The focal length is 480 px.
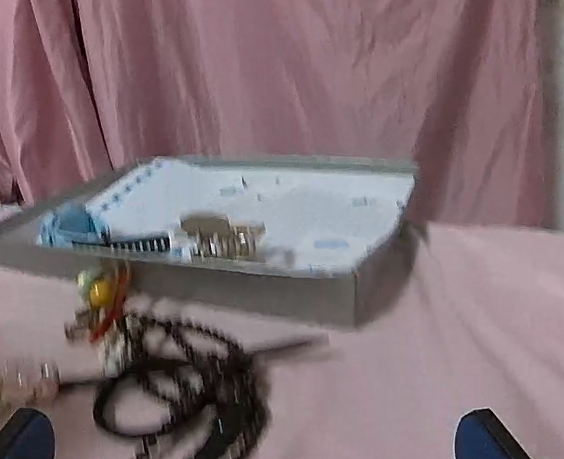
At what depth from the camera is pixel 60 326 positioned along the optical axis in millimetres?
284

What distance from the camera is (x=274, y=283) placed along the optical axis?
264 millimetres

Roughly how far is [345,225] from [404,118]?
50.5 centimetres

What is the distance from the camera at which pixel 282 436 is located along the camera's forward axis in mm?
186

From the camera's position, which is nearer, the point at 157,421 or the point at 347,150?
the point at 157,421

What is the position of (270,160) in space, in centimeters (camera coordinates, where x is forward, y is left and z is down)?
(51.9, 1.2, -7.5)

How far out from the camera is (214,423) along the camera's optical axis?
0.188 meters

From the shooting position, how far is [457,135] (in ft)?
2.725

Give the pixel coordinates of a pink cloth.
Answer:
(418,435)

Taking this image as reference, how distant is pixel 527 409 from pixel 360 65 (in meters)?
0.740

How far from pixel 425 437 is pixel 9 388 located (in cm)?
21.5

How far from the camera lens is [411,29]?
767 millimetres

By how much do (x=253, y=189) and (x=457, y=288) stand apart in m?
0.271

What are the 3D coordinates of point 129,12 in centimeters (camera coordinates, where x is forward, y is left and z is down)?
(89.8, 31.1, -46.3)

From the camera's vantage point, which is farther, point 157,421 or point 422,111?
point 422,111

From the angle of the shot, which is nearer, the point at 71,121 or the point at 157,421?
the point at 157,421

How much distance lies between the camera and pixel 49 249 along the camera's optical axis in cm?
33.4

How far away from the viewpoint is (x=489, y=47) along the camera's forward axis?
2.455 ft

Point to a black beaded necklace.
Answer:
(201, 426)
